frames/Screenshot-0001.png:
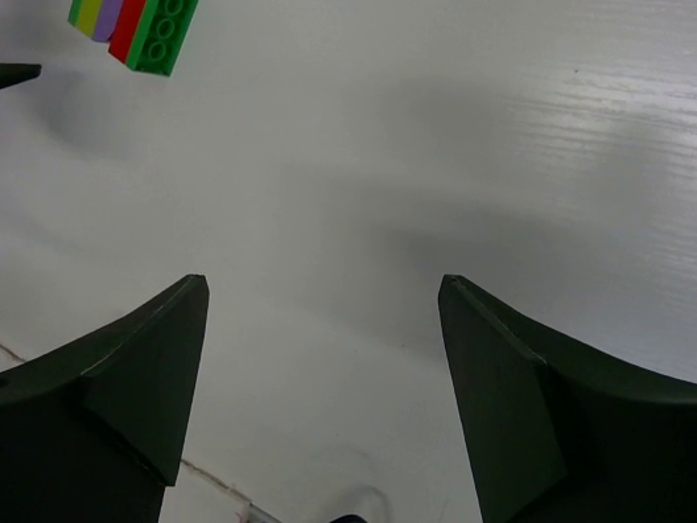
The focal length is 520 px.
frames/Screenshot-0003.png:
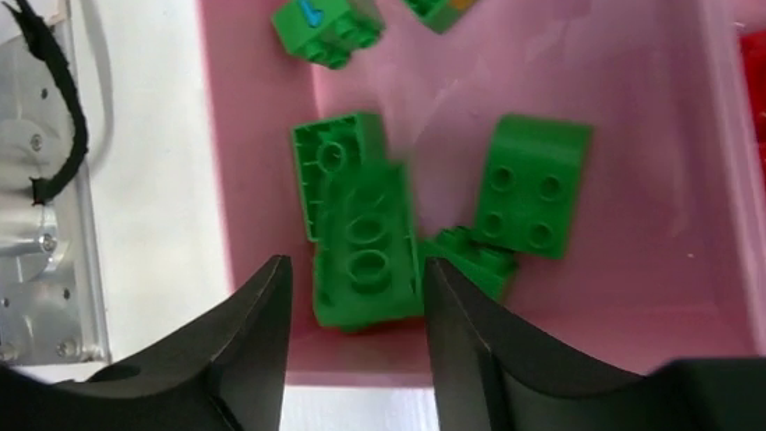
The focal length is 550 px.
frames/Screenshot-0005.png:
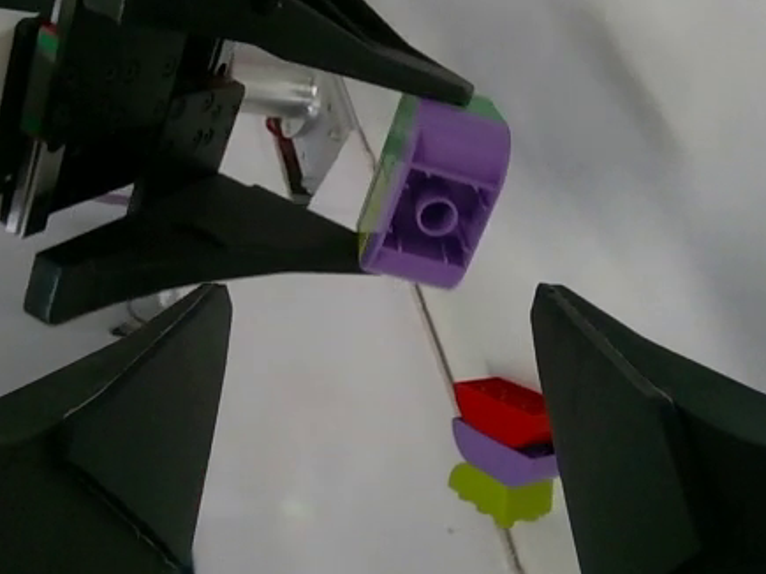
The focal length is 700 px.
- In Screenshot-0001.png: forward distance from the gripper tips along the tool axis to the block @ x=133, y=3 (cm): 23.2
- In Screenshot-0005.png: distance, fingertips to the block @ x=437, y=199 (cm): 6.9
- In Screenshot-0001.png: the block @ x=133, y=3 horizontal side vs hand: left
